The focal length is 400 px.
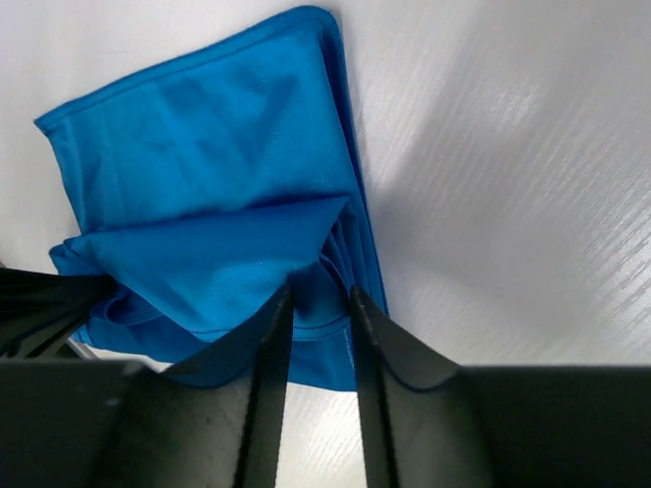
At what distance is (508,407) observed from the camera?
0.105 ft

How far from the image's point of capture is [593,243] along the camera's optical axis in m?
0.128

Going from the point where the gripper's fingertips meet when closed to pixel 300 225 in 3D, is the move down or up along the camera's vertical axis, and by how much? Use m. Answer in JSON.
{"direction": "up", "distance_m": 0.025}

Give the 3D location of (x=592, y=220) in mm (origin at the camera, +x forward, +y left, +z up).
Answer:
(126, -85, 7)

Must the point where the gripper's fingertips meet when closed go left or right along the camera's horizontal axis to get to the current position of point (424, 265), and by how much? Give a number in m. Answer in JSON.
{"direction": "right", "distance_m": 0.042}

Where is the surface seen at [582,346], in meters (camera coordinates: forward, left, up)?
(0.140, -0.091, -0.036)

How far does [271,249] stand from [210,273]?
0.036 meters

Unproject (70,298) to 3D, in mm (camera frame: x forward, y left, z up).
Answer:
(243, 158, -34)

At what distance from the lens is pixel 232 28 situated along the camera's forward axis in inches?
6.66

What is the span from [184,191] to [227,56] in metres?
0.076

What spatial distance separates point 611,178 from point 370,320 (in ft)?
0.284

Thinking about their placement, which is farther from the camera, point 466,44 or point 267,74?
point 267,74

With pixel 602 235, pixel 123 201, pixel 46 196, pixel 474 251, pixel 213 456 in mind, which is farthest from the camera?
pixel 46 196

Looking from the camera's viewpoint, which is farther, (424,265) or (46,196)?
(46,196)

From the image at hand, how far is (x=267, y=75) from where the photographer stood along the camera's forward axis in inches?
6.46

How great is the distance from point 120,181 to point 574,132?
23.4 cm

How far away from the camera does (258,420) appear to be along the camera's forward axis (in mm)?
74

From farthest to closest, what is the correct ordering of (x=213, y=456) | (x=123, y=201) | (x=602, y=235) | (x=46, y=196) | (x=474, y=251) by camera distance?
1. (x=46, y=196)
2. (x=123, y=201)
3. (x=474, y=251)
4. (x=602, y=235)
5. (x=213, y=456)

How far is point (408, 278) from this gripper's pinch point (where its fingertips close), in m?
0.040

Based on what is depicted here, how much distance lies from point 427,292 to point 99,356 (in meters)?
0.300

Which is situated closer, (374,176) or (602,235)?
(602,235)

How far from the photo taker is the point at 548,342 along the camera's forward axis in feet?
0.476

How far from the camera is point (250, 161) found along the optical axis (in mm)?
182

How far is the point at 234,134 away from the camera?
183 mm

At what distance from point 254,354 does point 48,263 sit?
0.323 meters

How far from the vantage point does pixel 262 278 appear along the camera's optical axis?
0.151 m

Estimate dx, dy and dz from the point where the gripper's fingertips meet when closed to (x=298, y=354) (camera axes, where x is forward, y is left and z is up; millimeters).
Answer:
(41, 11, -35)
